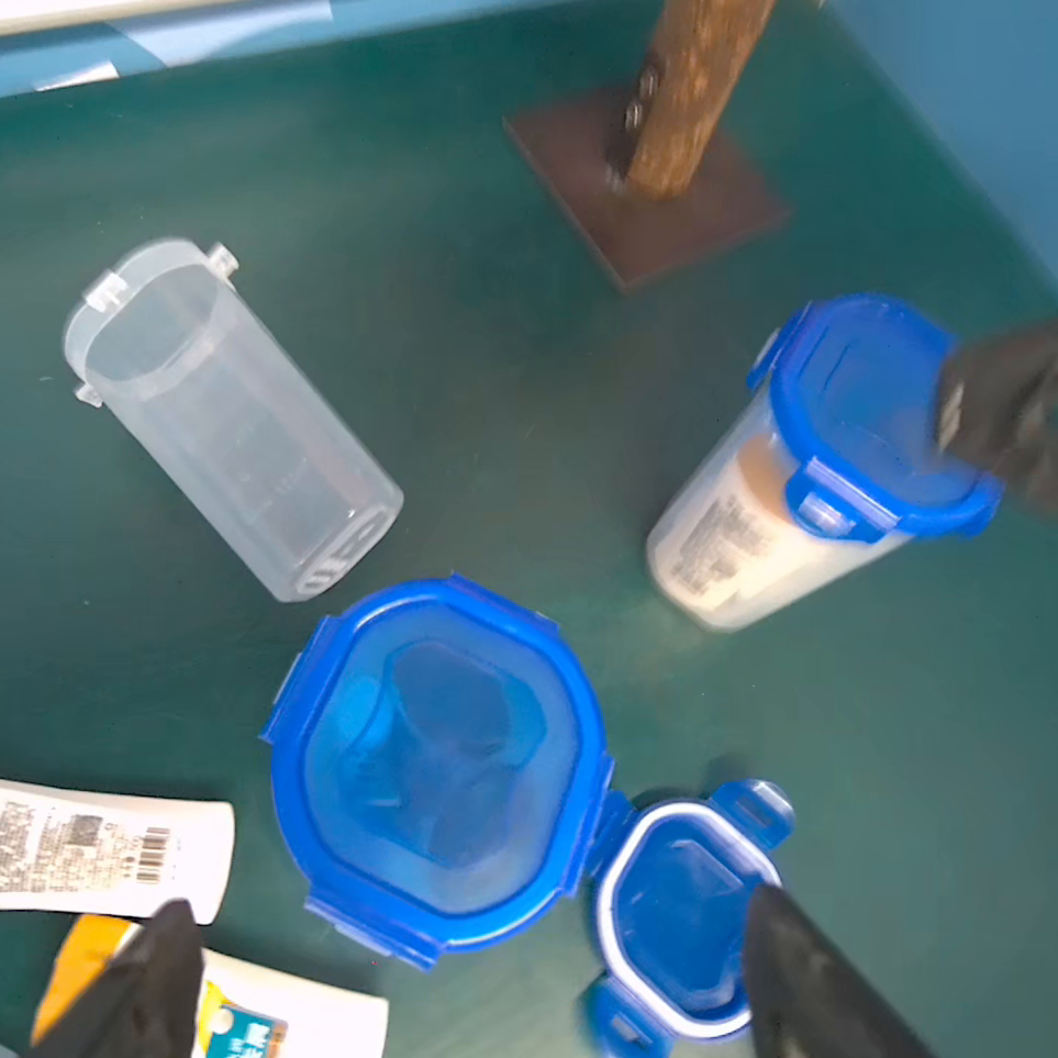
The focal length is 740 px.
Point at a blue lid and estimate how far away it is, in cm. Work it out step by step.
Position in the image: (852, 359)
Endpoints: (831, 301), (907, 533)
Span in pixels = sqrt((907 - 831)^2 + (533 - 301)^2) = 244 px
True span: about 8.0 cm
Depth = focal length * true span / span in pixels = 740 * 8.0 / 244 = 24.3 cm
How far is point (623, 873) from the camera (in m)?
0.311
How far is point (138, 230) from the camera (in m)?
0.397
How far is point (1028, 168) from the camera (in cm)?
50.4
